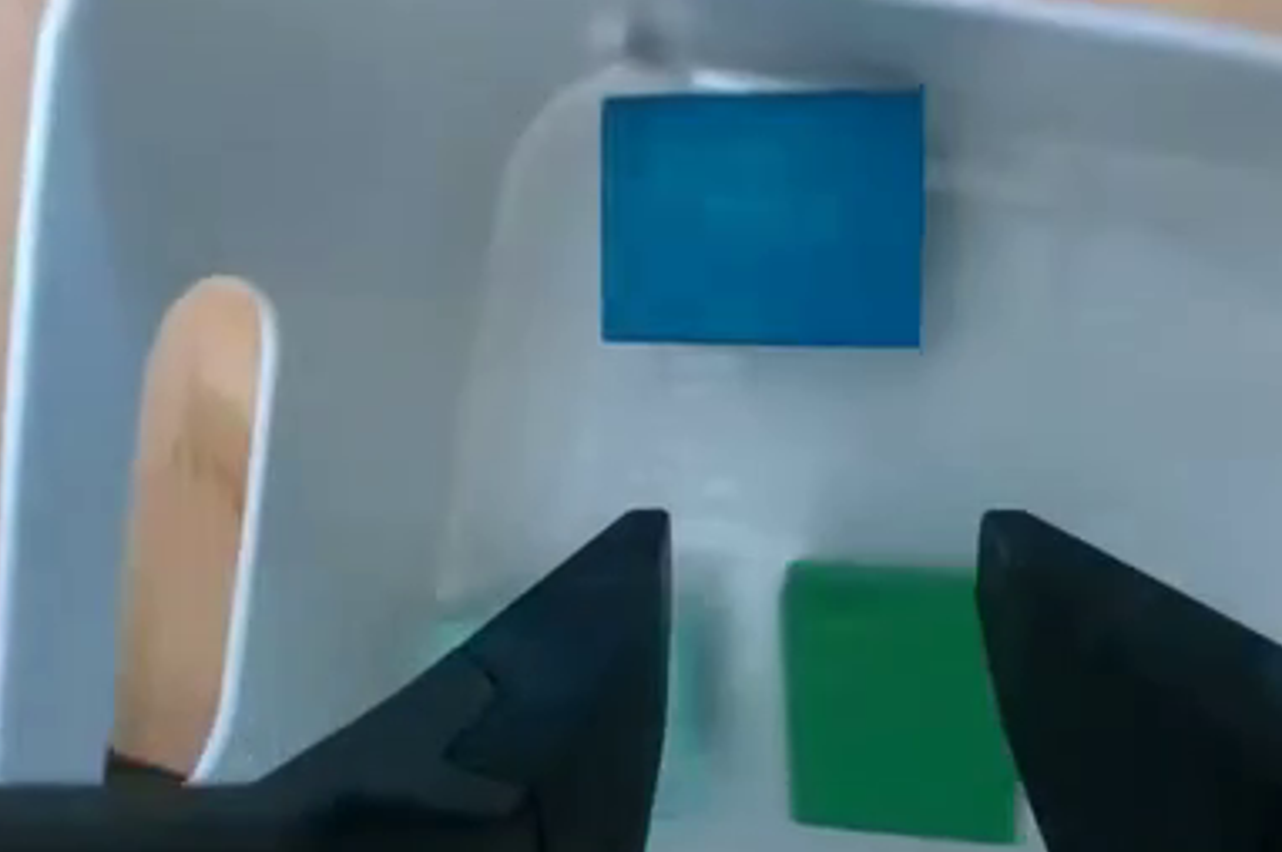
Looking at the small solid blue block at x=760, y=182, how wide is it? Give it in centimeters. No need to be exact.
Somewhere near 4 centimeters.
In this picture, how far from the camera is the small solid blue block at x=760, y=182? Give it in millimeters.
It's about 130 millimeters away.
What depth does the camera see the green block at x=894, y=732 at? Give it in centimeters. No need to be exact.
Roughly 14 centimeters from the viewpoint.
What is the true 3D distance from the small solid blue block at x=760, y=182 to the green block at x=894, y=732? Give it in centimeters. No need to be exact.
I get 7 centimeters.
